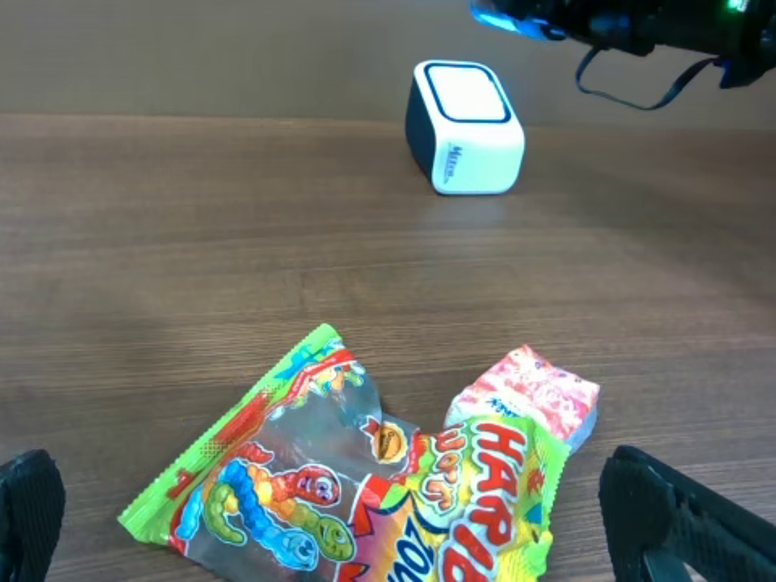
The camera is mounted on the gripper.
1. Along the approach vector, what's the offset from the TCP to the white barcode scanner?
About 41.1 cm
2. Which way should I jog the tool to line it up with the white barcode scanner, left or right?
Right
